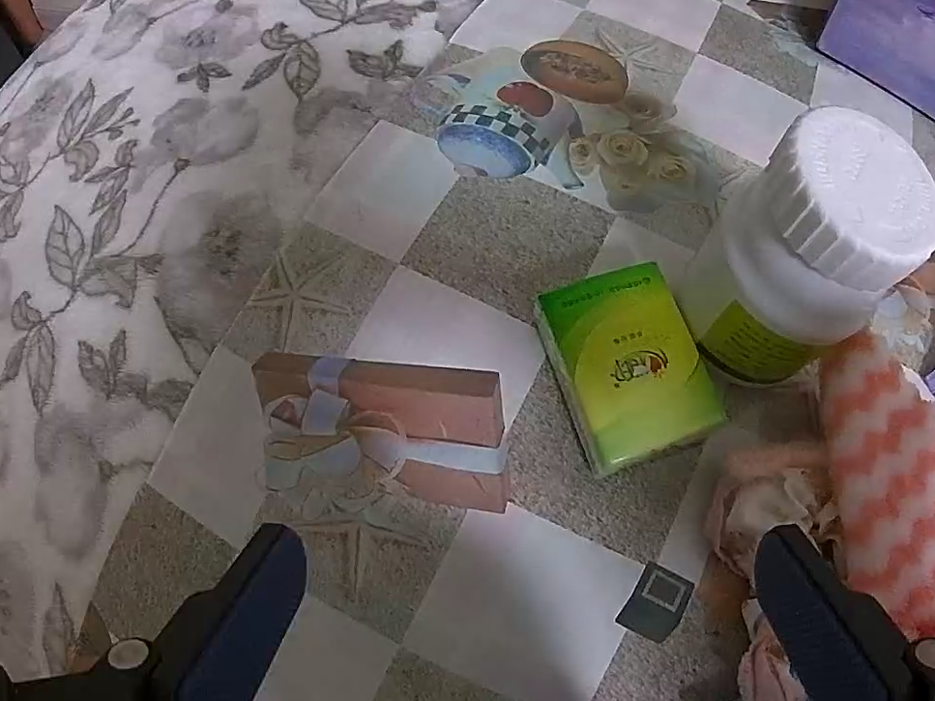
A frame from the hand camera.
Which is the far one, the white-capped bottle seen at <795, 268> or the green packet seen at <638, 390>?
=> The more distant is the green packet.
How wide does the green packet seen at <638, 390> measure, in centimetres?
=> Around 4.8 centimetres across.
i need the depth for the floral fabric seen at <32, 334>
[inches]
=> About 8.1 inches.
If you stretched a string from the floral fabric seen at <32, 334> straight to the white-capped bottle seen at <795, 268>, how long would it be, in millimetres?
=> roughly 306 millimetres
